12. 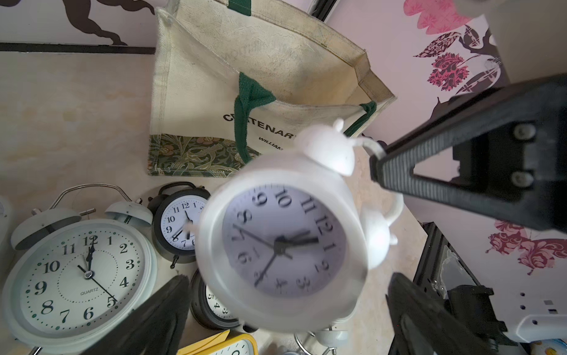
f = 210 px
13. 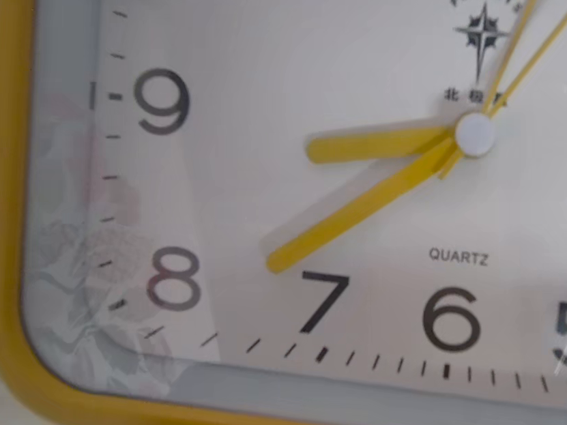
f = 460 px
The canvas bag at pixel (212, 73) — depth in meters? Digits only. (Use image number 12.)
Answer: 0.184
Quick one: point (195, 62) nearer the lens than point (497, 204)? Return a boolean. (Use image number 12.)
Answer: False
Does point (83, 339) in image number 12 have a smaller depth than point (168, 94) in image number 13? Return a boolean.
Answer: False
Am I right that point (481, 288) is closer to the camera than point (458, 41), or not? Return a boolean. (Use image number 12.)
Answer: True
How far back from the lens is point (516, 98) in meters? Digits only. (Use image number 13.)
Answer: 0.071
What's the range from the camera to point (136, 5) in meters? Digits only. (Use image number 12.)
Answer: 0.383
